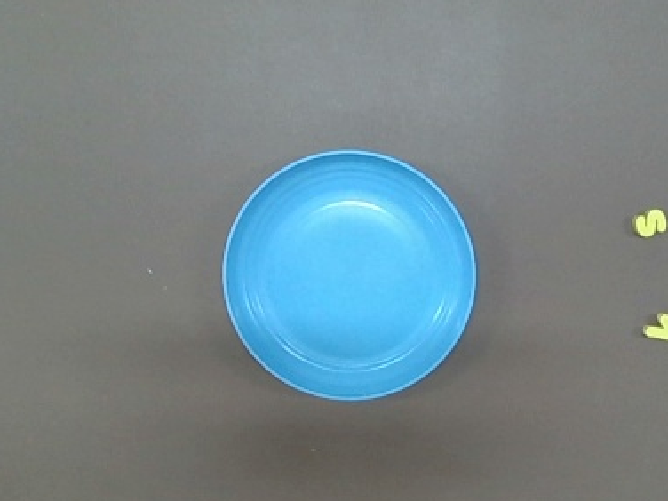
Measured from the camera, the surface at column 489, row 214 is 55.1 cm away.
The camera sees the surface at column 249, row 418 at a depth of 57.6 cm.
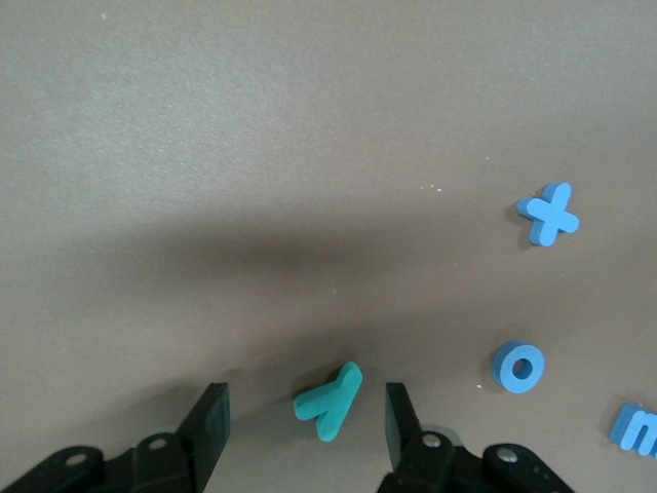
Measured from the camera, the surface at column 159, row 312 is 15.4 cm away.
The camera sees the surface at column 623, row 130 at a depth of 19.2 cm.
